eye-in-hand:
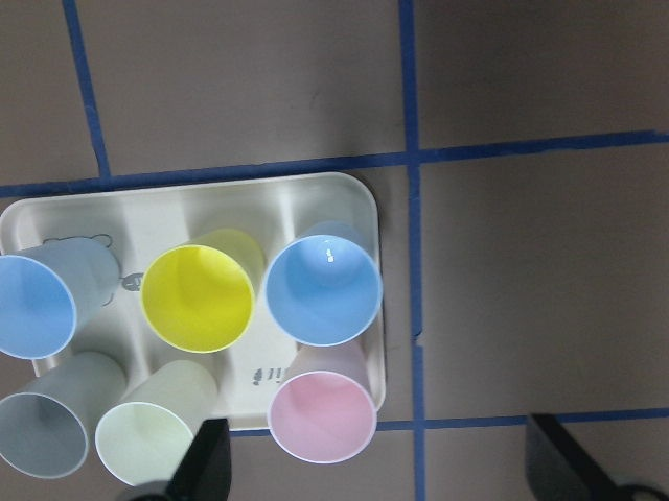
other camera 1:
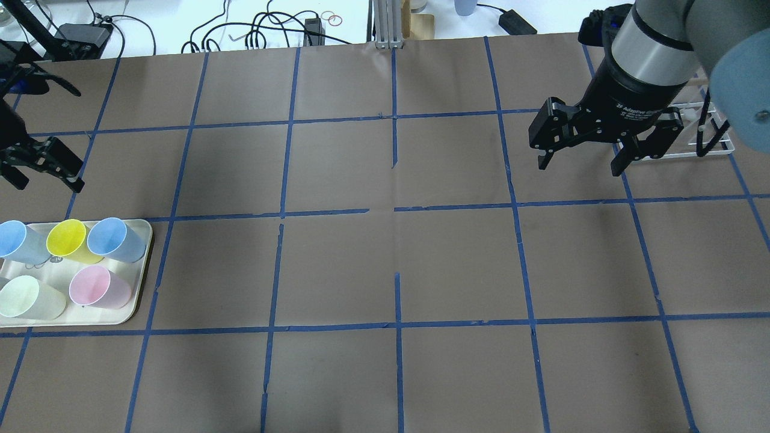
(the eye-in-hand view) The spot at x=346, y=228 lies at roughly 356 mm from the camera.
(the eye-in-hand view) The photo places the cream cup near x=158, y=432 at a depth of 368 mm.
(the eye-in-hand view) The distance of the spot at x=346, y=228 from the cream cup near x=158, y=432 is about 211 mm.
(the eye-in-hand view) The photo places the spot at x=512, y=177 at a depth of 368 mm.
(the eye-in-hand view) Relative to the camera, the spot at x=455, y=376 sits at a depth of 423 mm.
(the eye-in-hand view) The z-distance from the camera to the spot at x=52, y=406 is 381 mm.
